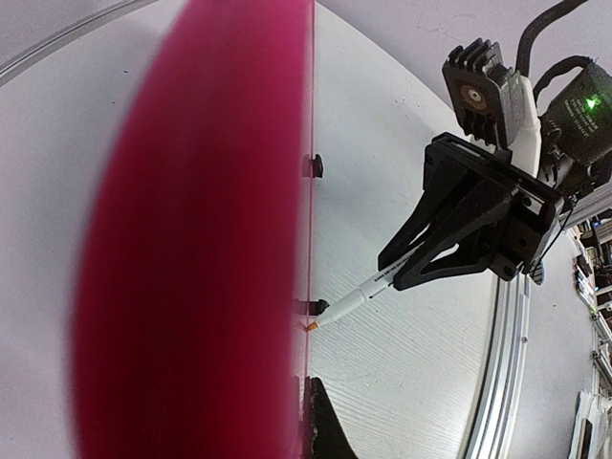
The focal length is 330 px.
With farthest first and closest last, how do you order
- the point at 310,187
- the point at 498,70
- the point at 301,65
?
1. the point at 301,65
2. the point at 310,187
3. the point at 498,70

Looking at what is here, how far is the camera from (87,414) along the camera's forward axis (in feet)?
0.604

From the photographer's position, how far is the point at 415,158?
1.598ft

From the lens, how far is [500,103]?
125 mm

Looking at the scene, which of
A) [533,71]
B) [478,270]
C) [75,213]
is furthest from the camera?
[533,71]

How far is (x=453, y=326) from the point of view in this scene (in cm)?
38.0

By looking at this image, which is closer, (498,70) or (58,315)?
(498,70)

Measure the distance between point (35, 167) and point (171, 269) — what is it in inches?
6.75

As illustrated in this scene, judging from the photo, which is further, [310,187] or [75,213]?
[310,187]

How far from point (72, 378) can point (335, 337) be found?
241 mm

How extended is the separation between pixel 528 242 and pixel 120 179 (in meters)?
0.334

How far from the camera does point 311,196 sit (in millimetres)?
363

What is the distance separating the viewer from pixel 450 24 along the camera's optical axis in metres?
0.535

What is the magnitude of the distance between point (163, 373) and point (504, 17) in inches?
30.68

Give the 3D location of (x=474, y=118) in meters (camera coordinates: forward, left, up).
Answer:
(0.148, -0.093, 0.055)

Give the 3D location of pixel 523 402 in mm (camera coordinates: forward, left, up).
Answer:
(381, -362, -286)

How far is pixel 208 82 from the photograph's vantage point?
0.364 metres

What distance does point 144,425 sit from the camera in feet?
0.651

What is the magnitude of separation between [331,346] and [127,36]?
454 millimetres

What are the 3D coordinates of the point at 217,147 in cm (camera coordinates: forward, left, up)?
(33.1, 8.5, 8.0)

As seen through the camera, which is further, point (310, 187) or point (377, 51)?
point (377, 51)

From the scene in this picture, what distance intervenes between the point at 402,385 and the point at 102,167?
380mm

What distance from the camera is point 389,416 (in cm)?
29.1
